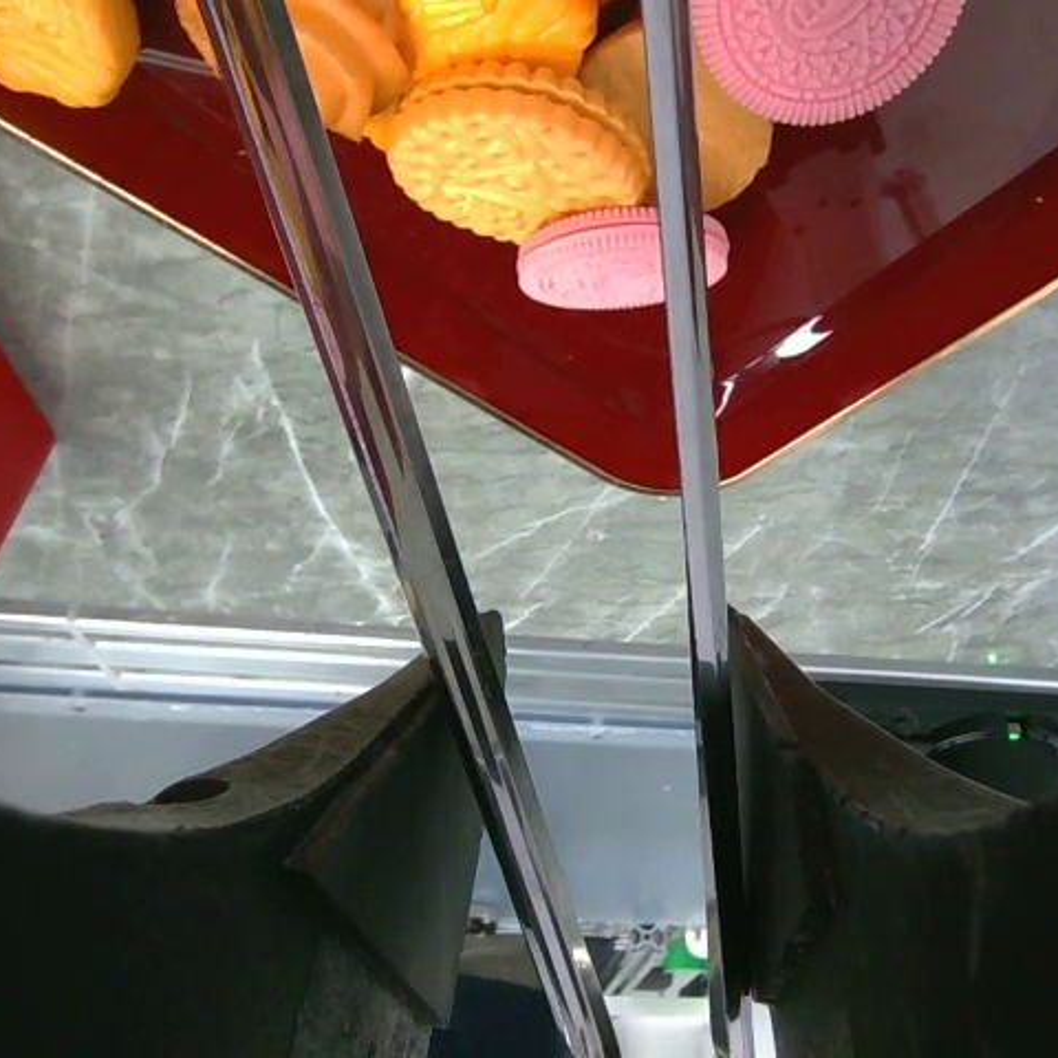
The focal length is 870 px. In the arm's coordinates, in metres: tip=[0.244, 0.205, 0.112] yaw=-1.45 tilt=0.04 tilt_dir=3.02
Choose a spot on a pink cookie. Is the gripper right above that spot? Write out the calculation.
Pink cookie: at (801, 60)
Where the gripper would land: (622, 308)
Gap right in the image ≈ 0.032 m
Gap up in the image ≈ 0.063 m
Image right, in the arm's axes = (cos(yaw), sin(yaw)) = (cos(-1.45), sin(-1.45)) = (0.121, -0.993)
Image up, in the arm's axes = (-sin(yaw), cos(yaw)) = (0.993, 0.121)
Move = gap right × image right + gap up × image up = 0.032 × (0.121, -0.993) + 0.063 × (0.993, 0.121) = (0.066, -0.024) m
New position = tip + move = (0.244, 0.205) + (0.066, -0.024) = (0.310, 0.181) m
Distance to move = √(0.066² + (-0.024)²) = 0.070 m
Lined up (within 0.02 m)? 0.070 ≥ 0.02, so no
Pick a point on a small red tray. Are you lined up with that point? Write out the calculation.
Small red tray: at (898, 230)
Where the gripper would land: (622, 308)
Gap right in the image ≈ 0.063 m
Gap up in the image ≈ 0.013 m
Image right, in the arm's axes = (cos(yaw), sin(yaw)) = (cos(-1.45), sin(-1.45)) = (0.121, -0.993)
Image up, in the arm's axes = (-sin(yaw), cos(yaw)) = (0.993, 0.121)
Move = gap right × image right + gap up × image up = 0.063 × (0.121, -0.993) + 0.013 × (0.993, 0.121) = (0.021, -0.061) m
New position = tip + move = (0.244, 0.205) + (0.021, -0.061) = (0.265, 0.144) m
Distance to move = √(0.021² + (-0.061)²) = 0.065 m
Lined up (within 0.02 m)? 0.065 ≥ 0.02, so no
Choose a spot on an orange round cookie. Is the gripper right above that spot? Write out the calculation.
Orange round cookie: at (501, 148)
Where the gripper would land: (622, 308)
Gap right in the image ≈ -0.019 m
Gap up in the image ≈ 0.050 m
Image right, in the arm's axes = (cos(yaw), sin(yaw)) = (cos(-1.45), sin(-1.45)) = (0.121, -0.993)
Image up, in the arm's axes = (-sin(yaw), cos(yaw)) = (0.993, 0.121)
Move = gap right × image right + gap up × image up = -0.019 × (0.121, -0.993) + 0.050 × (0.993, 0.121) = (0.047, 0.025) m
New position = tip + move = (0.244, 0.205) + (0.047, 0.025) = (0.291, 0.230) m
Distance to move = √(0.047² + 0.025²) = 0.053 m
Lined up (within 0.02 m)? 0.053 ≥ 0.02, so no
